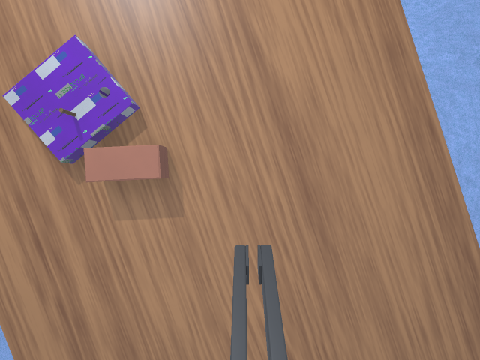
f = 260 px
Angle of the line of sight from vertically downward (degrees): 2
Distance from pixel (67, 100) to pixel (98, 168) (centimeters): 8.6
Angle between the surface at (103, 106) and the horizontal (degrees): 0
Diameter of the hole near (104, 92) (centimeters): 1.2
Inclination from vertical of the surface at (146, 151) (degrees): 90
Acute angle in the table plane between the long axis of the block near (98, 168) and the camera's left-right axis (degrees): 3
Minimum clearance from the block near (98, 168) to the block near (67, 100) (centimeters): 1.0
